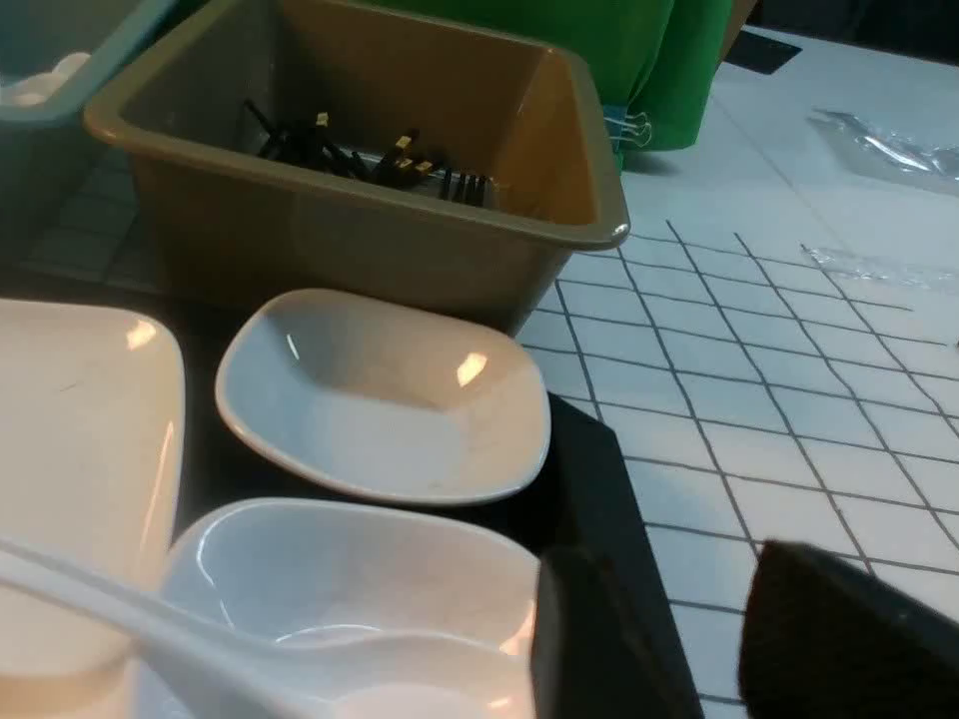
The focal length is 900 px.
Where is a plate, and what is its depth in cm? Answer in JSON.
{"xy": [378, 392], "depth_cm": 38.3}
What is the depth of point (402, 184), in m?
0.58
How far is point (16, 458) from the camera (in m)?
0.31
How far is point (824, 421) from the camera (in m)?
0.45
